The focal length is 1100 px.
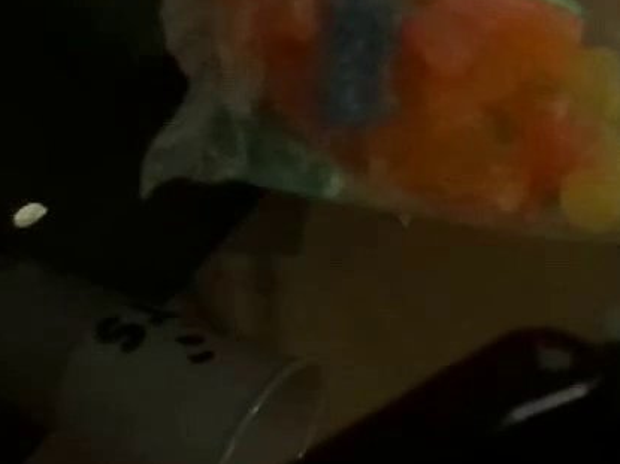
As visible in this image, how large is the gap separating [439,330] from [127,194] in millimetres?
224

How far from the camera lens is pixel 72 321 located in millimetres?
566

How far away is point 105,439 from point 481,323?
30.2 centimetres

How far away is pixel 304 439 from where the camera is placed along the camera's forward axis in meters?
0.587

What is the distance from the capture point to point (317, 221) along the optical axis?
2.643 ft

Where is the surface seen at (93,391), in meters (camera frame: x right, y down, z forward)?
(-0.097, 0.073, 0.534)

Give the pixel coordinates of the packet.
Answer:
[453, 60]

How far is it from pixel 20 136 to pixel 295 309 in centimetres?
25.6

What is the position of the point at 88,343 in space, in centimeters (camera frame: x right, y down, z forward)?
(-10.2, 5.2, 55.2)

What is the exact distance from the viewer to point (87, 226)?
0.652m

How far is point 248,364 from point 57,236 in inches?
6.32

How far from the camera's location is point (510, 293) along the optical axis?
755 mm

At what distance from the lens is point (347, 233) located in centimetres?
79.6

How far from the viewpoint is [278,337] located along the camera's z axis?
755 mm

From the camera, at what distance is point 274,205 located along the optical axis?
0.818m
